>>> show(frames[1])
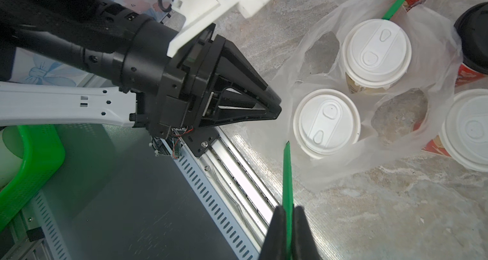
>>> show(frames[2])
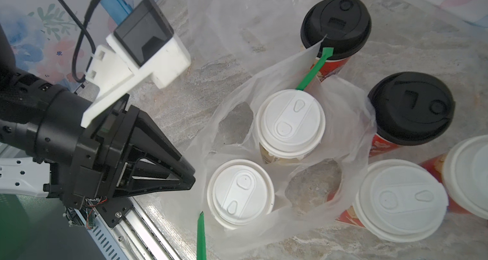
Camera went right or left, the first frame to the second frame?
Right.
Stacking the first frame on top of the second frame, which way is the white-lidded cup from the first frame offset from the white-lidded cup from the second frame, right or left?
Right.
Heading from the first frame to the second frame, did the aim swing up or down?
Up.
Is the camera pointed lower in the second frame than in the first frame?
No.
